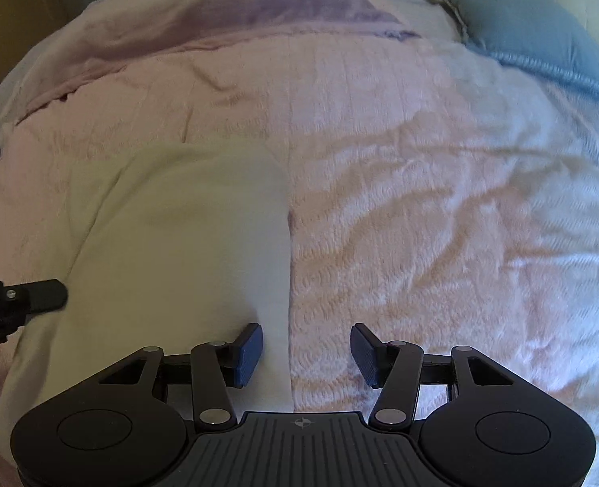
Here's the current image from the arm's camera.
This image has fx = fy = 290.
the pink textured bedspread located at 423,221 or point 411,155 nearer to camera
The pink textured bedspread located at 423,221.
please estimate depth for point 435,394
14 centimetres.
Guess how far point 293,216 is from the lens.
22 centimetres.
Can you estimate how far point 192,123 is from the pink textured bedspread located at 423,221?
25 centimetres.
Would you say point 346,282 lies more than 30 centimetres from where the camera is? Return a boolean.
False
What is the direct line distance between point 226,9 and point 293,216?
42 centimetres.
